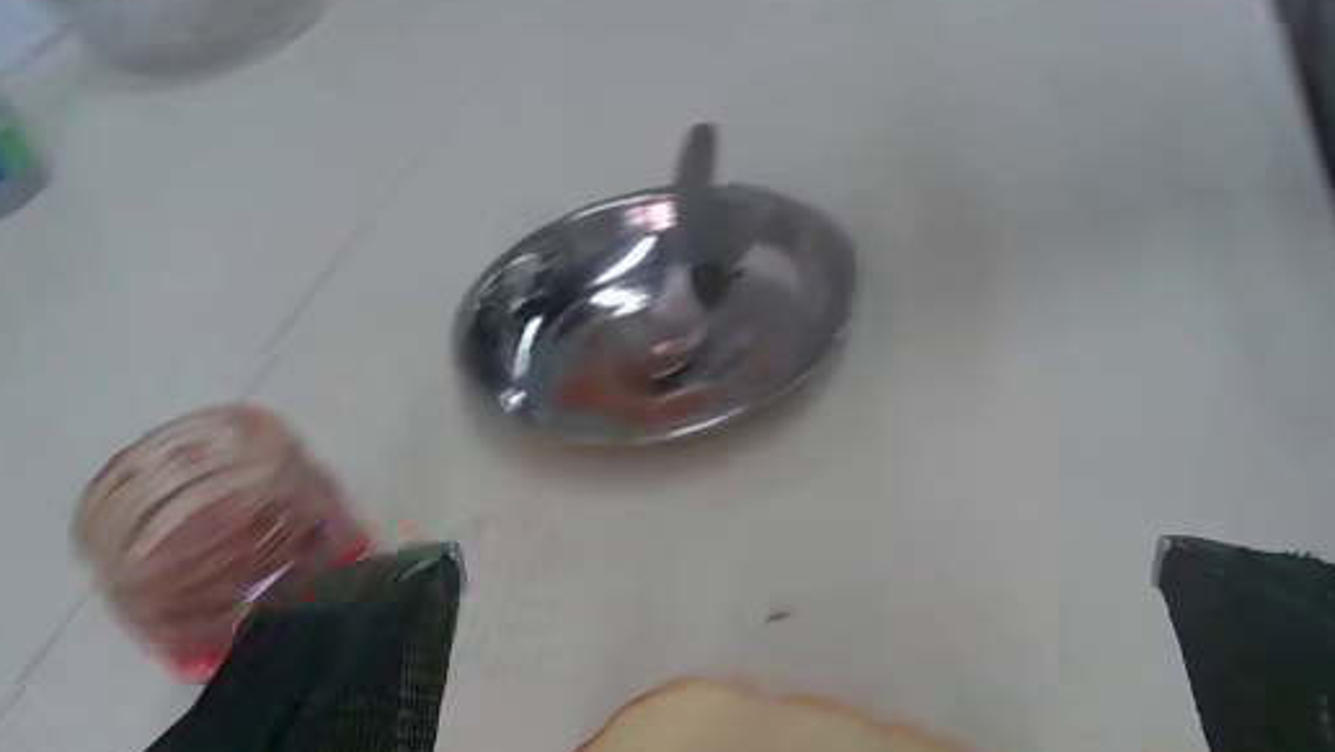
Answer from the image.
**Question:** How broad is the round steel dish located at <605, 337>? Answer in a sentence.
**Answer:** The span of the round steel dish located at <605, 337> from edge to edge is 14.1 centimeters.

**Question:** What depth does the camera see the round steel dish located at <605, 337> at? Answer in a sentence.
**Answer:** From where the picture was taken, the round steel dish located at <605, 337> is about 37.9 centimeters away.

